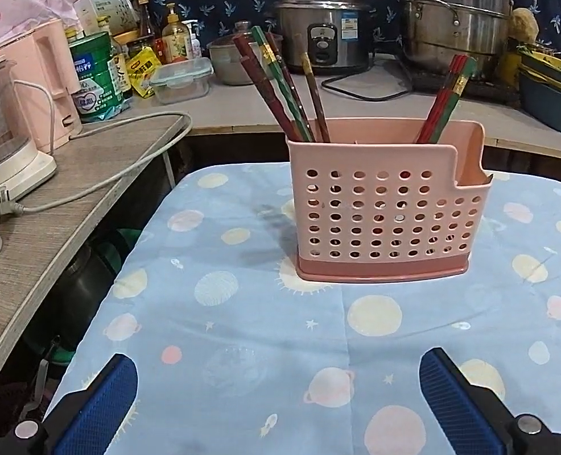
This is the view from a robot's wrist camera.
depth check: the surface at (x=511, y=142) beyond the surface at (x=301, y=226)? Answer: Yes
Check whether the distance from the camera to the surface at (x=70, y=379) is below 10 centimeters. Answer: No
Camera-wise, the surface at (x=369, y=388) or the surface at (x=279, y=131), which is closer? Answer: The surface at (x=369, y=388) is in front.
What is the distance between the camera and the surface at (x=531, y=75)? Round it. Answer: It's roughly 57 centimeters from the lens.
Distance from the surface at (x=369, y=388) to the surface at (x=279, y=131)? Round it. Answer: Around 46 centimeters, point to point.
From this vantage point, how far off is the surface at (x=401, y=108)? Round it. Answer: The depth is 63 centimeters.
